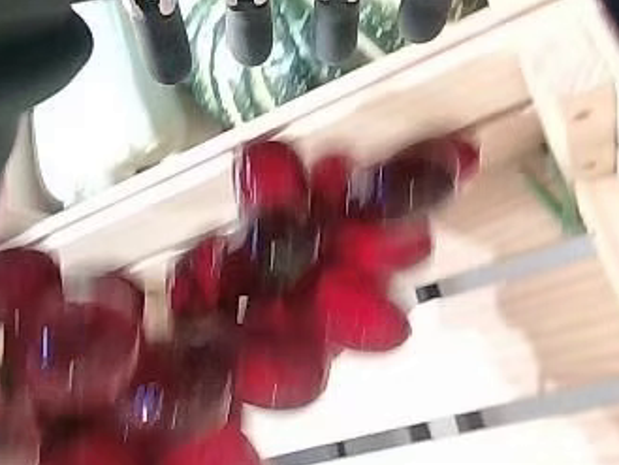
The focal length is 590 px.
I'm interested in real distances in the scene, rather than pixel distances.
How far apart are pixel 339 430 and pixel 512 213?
0.170 meters

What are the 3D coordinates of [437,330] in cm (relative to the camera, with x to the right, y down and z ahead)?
(7.7, 5.9, 36.4)

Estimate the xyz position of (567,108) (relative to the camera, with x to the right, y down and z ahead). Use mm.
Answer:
(100, -49, 233)

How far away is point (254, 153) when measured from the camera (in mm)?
185

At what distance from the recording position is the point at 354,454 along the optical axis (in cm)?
37.1

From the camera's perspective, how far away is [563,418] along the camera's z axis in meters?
0.326

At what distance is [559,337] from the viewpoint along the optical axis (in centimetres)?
33.4

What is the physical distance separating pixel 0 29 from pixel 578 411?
338mm

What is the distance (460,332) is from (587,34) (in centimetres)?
18.8

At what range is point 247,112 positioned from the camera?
334mm

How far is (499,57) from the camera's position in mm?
238

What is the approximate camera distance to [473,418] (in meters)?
0.346

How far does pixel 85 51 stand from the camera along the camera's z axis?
0.214 feet

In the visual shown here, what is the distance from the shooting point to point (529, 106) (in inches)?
10.09

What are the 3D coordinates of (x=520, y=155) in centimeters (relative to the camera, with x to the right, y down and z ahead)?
(10.8, -4.0, 30.6)
